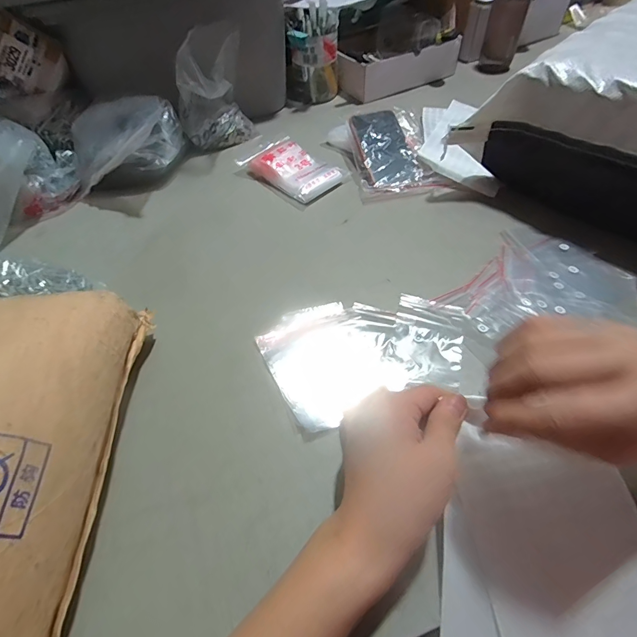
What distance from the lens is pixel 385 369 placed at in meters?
0.361

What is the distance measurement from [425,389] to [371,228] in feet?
0.895

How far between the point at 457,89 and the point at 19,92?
29.51 inches

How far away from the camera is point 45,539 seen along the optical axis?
0.218 m

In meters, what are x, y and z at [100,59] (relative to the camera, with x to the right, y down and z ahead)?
(-0.343, -0.408, 0.551)

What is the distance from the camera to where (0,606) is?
0.621 ft

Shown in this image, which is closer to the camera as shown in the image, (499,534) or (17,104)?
(499,534)

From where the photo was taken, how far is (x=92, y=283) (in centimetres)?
42.7

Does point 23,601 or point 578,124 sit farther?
point 578,124

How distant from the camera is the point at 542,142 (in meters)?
0.454

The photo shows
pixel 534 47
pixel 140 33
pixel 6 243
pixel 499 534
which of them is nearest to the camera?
pixel 499 534

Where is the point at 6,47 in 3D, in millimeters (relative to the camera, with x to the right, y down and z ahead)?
(-446, -389, 495)

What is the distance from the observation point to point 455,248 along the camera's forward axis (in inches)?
18.66

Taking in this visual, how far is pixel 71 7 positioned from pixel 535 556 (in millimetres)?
802

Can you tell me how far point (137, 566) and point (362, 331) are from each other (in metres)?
0.266

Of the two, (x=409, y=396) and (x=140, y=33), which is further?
(x=140, y=33)

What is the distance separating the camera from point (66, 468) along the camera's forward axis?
240mm

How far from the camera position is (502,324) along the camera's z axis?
39.4 centimetres

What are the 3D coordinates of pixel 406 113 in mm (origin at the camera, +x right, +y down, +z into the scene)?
(145, -341, 610)

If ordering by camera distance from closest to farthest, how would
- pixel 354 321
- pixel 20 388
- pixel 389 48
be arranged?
pixel 20 388
pixel 354 321
pixel 389 48

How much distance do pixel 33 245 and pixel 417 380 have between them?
1.722ft

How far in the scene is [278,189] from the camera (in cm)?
54.9

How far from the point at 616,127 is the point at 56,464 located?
57.7 cm
